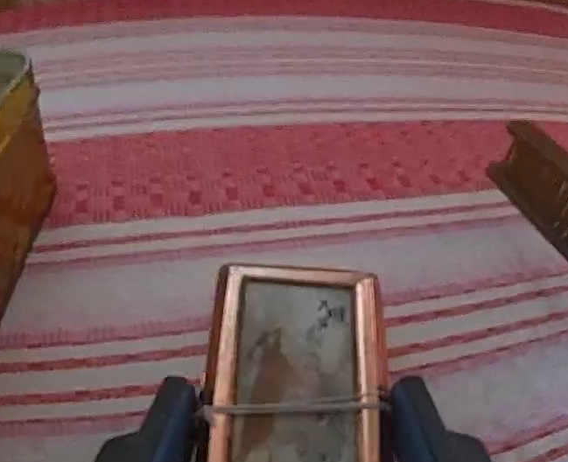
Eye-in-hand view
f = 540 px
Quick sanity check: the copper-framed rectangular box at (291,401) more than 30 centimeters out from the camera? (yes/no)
no
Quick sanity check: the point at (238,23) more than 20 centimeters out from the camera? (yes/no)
yes
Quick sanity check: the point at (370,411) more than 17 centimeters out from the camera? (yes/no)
no
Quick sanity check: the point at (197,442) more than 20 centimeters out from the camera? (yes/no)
no
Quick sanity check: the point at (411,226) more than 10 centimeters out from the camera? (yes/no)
yes
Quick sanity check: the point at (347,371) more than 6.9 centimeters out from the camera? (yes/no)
yes
